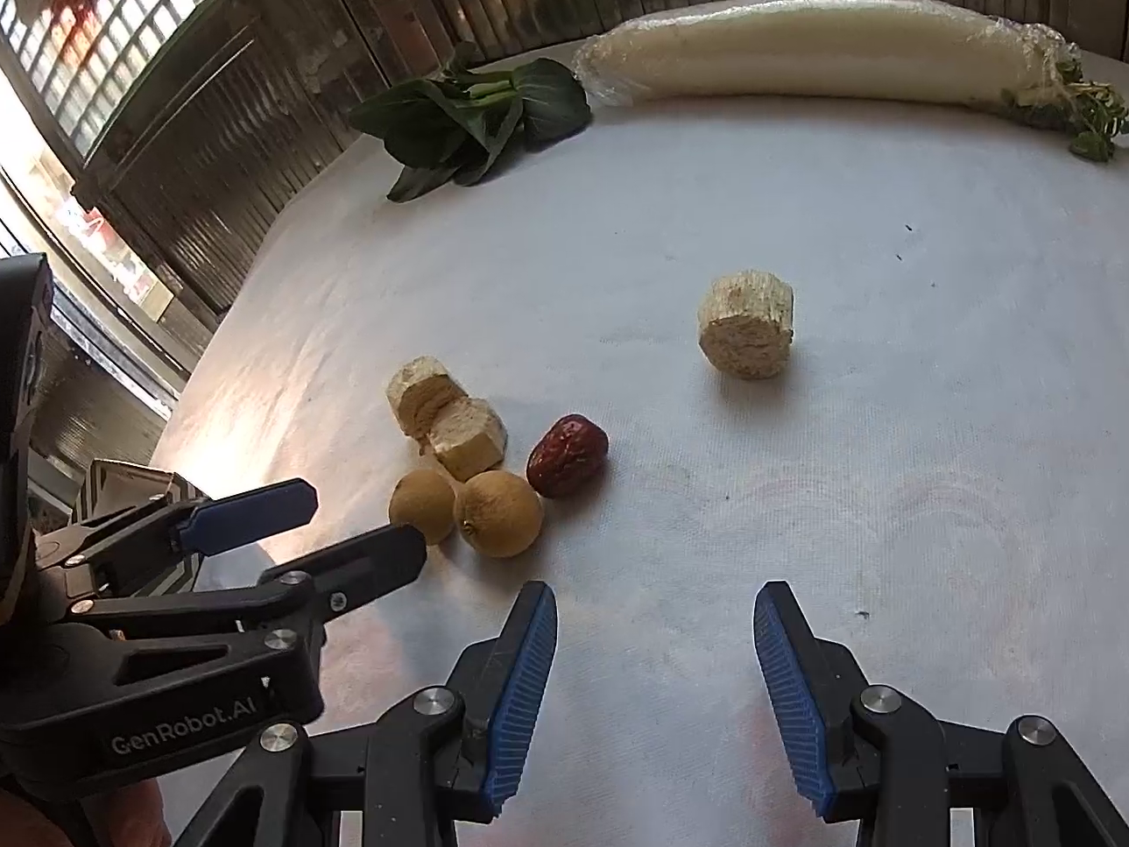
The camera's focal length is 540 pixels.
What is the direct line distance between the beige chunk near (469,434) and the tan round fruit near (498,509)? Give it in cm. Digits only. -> 3.9
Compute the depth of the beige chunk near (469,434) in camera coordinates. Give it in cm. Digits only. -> 17.5
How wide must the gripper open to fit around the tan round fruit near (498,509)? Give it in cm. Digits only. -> 2.6
